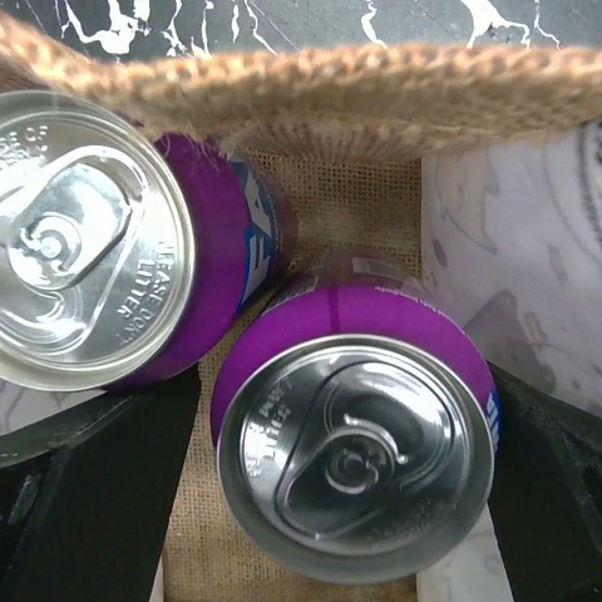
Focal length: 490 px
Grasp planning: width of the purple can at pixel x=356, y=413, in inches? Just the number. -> 2
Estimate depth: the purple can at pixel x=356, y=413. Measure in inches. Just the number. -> 4
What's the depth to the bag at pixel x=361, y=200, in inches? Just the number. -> 8
